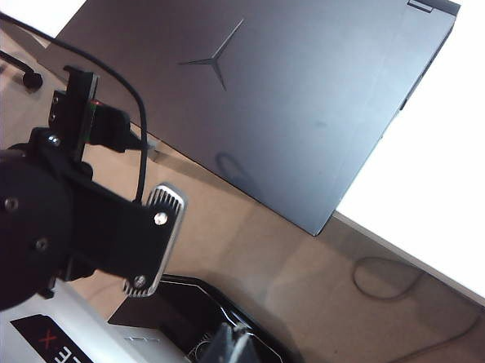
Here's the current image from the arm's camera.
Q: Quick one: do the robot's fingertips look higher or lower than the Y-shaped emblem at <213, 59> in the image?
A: In the image, the robot's fingertips appear lower than the Y-shaped emblem at <213, 59>.
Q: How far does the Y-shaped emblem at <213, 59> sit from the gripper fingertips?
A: 31.8 centimetres, roughly.
